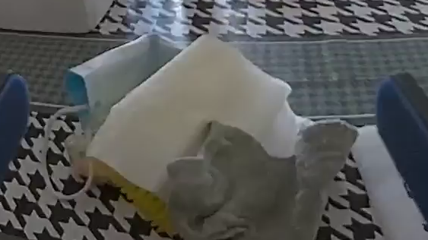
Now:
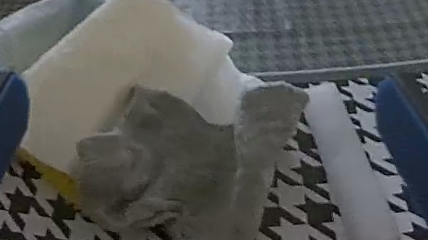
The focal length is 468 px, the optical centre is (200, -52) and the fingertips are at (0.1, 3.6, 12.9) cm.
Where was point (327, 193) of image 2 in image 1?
[370, 215]
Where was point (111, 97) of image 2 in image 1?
[191, 130]
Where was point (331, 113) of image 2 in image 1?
[374, 151]
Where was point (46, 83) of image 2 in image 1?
[134, 116]
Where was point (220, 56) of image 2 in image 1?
[281, 100]
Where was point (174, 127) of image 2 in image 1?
[243, 157]
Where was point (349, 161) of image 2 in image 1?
[389, 189]
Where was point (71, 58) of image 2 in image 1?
[157, 96]
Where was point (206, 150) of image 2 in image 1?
[270, 177]
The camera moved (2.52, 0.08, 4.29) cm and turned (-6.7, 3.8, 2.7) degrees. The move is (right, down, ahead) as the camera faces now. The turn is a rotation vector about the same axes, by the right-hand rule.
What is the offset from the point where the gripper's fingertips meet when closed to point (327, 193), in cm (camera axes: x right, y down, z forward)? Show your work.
In image 1: (370, 215)
Lens distortion: too large to triangulate
Depth ~ 19.6 cm
Right of the camera ~ 6.1 cm
Down from the camera ~ 11.8 cm
From the fingertips = (right, down, depth) - fingertips = (6.1, 11.8, 19.6) - (0.1, 3.6, 12.9) = (6.0, 8.2, 6.7) cm
Would closing now pinch that exact spot? no
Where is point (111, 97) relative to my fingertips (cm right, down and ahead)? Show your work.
In image 1: (191, 130)
Lens distortion: too large to triangulate
Depth ~ 21.4 cm
Right of the camera ~ -4.3 cm
Down from the camera ~ 7.2 cm
From the fingertips = (right, down, depth) - fingertips = (-4.3, 7.2, 21.4) - (0.1, 3.6, 12.9) = (-4.4, 3.6, 8.5) cm
Would closing now pinch that exact spot? no
